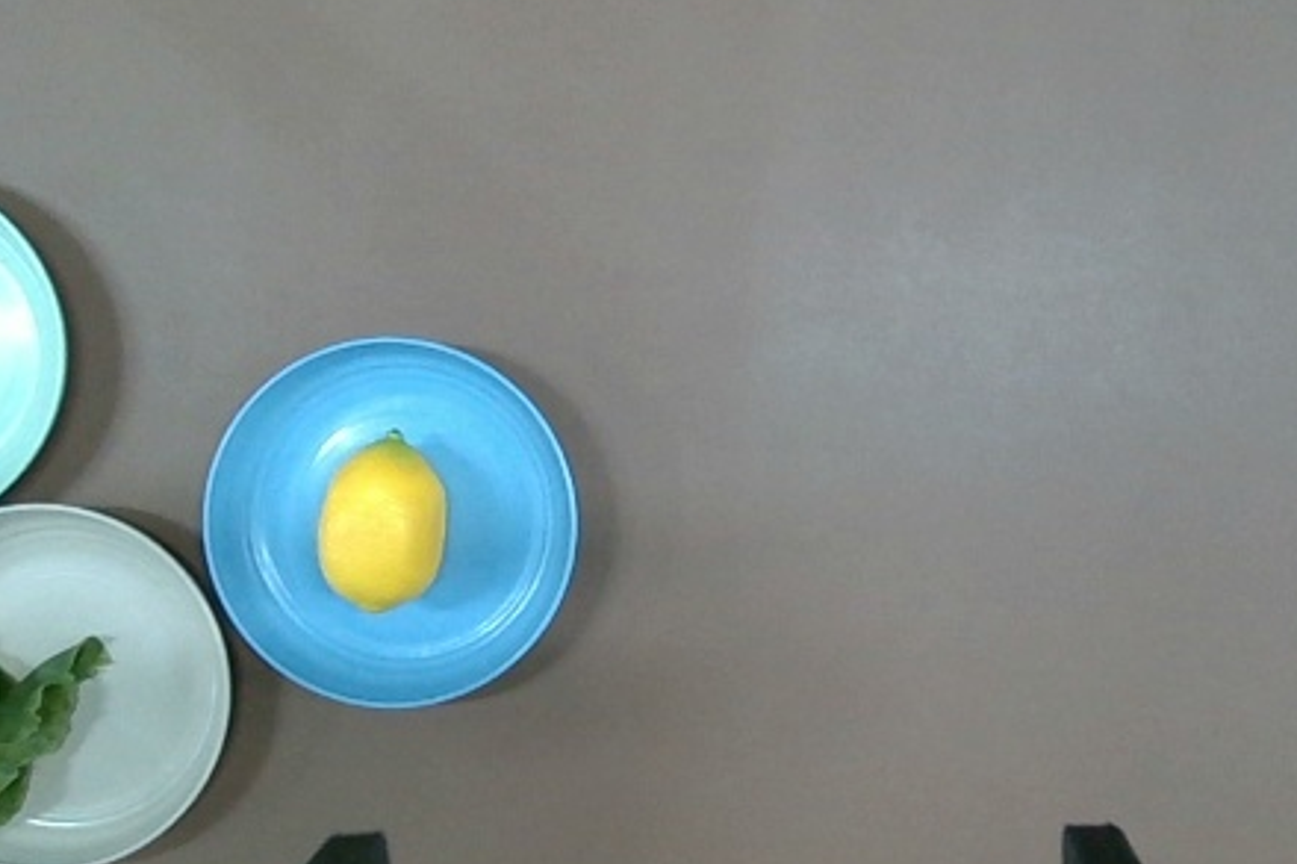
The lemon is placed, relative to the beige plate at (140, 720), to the right in this shot.
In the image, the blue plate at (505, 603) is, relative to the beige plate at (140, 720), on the right.
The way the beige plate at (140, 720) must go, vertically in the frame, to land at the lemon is up.
